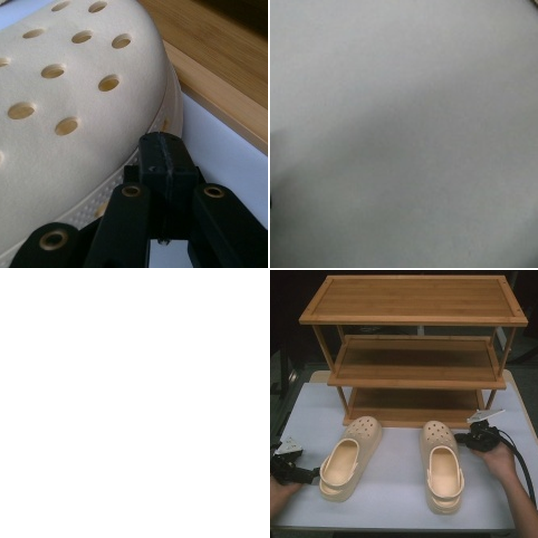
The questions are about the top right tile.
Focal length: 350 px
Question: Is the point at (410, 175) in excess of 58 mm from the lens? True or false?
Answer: True

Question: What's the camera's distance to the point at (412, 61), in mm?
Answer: 120 mm

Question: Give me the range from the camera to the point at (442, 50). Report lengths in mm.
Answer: 121 mm

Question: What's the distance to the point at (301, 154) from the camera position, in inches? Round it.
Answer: 4 in

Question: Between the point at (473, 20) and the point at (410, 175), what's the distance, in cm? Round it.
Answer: 6 cm

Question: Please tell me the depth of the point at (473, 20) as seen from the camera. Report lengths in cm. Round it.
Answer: 13 cm

